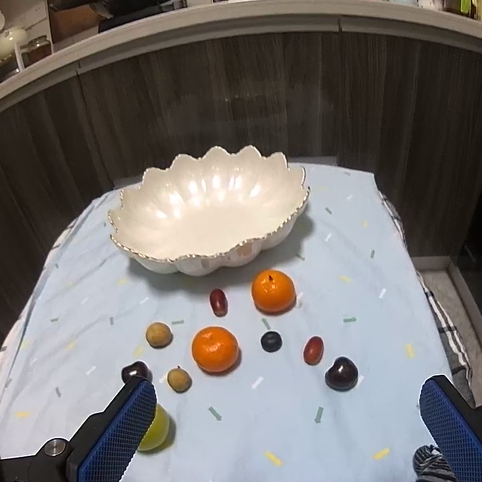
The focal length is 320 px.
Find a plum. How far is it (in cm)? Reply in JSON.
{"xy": [342, 373], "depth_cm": 27.7}
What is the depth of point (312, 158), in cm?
72.1
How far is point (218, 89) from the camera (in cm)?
58.5
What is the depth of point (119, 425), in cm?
7.9
